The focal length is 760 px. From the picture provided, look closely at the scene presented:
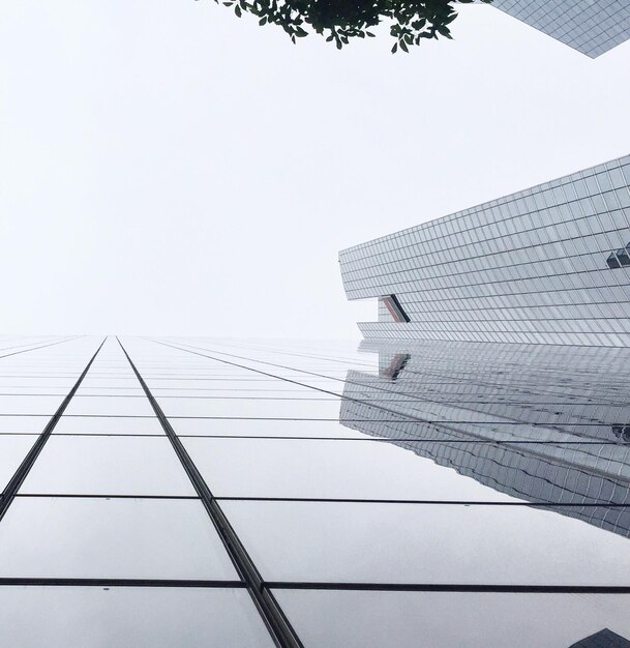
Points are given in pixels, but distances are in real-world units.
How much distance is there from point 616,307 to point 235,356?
59.9m

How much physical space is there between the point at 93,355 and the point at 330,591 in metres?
24.9

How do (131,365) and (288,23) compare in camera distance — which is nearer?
(288,23)

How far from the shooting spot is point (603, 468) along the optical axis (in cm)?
727

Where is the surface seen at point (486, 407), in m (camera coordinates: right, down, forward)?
(2.77, 1.35, 12.20)

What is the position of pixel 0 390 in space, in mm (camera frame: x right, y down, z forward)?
(-5230, 1110, 12562)

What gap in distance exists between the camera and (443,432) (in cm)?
917

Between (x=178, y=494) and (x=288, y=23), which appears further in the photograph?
(x=288, y=23)

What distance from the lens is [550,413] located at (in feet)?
38.4

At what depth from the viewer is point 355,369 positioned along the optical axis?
2177 centimetres

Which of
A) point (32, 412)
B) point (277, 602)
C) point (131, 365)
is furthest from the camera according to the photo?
point (131, 365)

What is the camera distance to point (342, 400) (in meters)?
12.6

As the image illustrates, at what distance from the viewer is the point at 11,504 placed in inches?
196

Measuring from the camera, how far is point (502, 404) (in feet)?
41.9

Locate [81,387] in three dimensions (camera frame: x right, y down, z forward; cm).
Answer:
(-422, 115, 1362)

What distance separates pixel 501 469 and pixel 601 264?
72591mm

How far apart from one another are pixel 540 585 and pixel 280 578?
1.35 m

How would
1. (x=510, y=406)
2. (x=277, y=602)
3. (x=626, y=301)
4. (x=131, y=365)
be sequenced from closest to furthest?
1. (x=277, y=602)
2. (x=510, y=406)
3. (x=131, y=365)
4. (x=626, y=301)

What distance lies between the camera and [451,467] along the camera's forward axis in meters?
6.91

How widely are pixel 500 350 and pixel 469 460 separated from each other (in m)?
40.4

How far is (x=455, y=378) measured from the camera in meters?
18.5

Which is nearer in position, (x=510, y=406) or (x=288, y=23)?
(x=288, y=23)

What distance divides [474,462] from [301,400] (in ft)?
17.7
